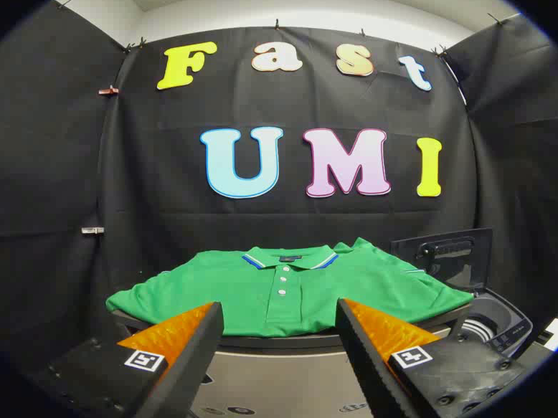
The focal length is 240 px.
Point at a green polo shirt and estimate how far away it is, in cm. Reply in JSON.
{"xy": [278, 287], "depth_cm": 27.3}
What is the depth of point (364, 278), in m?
0.278
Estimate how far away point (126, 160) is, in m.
0.874
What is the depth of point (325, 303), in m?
0.222
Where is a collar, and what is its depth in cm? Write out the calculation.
Position in the image: (320, 256)
Endpoints: (244, 258), (336, 256)
Span in pixels = sqrt((336 - 244)^2 + (258 - 256)^2) = 92 px
Actual span ≈ 15.6 cm
Distance = focal length * actual span / span in pixels = 240 * 15.6 / 92 = 40.7 cm
